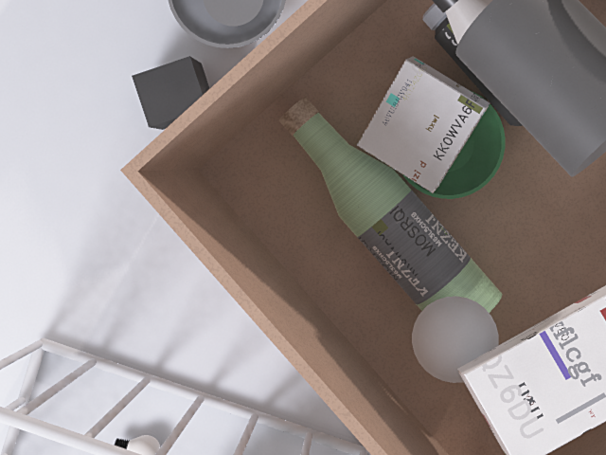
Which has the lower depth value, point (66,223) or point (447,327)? point (447,327)
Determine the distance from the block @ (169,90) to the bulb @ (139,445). 30.7 cm
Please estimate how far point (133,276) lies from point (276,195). 14.6 cm
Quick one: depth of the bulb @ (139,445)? 82.1 cm
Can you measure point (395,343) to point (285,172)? 17.8 cm
